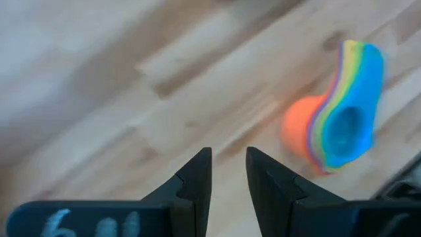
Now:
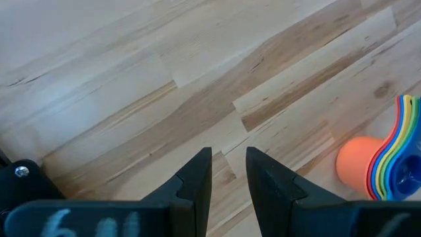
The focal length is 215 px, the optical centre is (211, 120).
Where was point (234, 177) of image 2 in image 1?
[155, 153]
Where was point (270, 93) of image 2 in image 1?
[186, 53]
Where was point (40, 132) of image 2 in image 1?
out of view
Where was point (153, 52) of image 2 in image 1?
[25, 12]
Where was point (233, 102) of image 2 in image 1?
[140, 66]
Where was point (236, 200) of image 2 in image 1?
[162, 179]
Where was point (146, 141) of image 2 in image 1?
[37, 118]
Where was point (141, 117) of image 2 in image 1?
[24, 91]
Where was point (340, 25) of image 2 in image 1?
out of view
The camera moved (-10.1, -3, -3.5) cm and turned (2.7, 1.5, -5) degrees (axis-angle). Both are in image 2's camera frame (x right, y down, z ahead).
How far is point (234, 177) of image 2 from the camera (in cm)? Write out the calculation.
Same point in image 1: (155, 153)
Lens distortion: small
With the camera's turn undone = (155, 153) rotated by (-2.7, -1.5, 5) degrees = (145, 158)
Shift in x = 145 - 234 = -89 px
Pixels from centre = 145 - 211 = -66 px
Depth = (focal length × move right - pixels from centre × move ahead) / shift = (215 × (-10.1) - (-66) × (-3.5)) / (-89) = (-2171.5 - 231) / (-89) = -2402.5 / (-89) = 27.0 cm
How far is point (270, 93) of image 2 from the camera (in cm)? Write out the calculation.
Same point in image 1: (186, 53)
Lens distortion: small
With the camera's turn undone = (186, 53) rotated by (-2.7, -1.5, 5) degrees = (186, 62)
Shift in x = 186 - 270 = -84 px
Pixels from centre = 186 - 211 = -25 px
Depth = (focal length × move right - pixels from centre × move ahead) / shift = (215 × (-10.1) - (-25) × (-3.5)) / (-84) = (-2171.5 - 87.5) / (-84) = -2259 / (-84) = 26.9 cm
